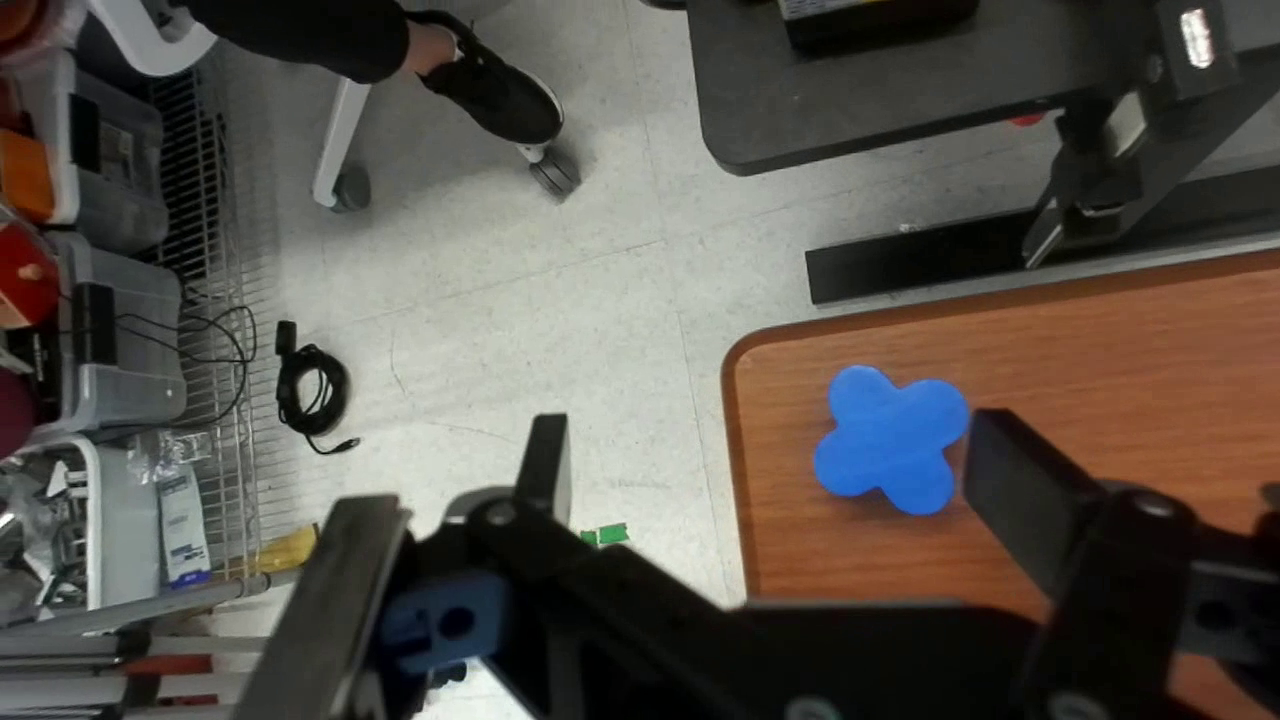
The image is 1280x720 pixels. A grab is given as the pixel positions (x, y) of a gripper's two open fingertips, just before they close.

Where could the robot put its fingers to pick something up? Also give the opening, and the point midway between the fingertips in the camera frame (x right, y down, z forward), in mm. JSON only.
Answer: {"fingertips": [[792, 421], [991, 458]], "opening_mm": 59, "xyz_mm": [77, 24, 227]}

